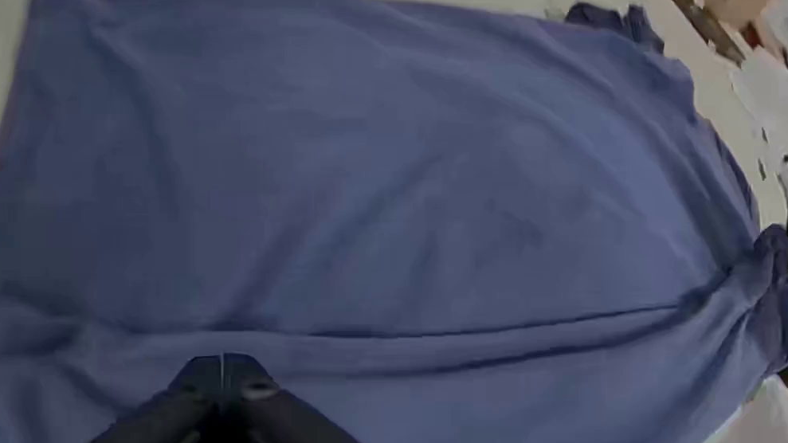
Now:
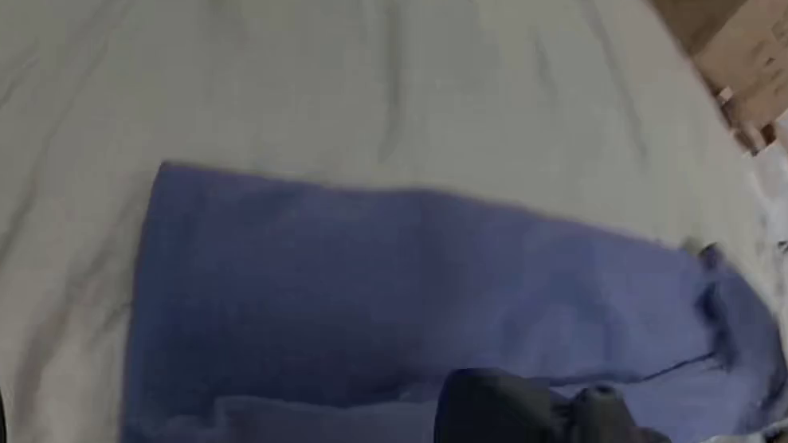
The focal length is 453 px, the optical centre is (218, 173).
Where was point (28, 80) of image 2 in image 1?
out of view
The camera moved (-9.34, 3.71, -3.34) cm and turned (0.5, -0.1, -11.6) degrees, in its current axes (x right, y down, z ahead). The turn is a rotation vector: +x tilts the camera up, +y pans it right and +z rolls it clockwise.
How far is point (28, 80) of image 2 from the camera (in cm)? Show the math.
Match in image 1: out of view, so can't triangulate
Depth by eye ≈ 22.7 cm
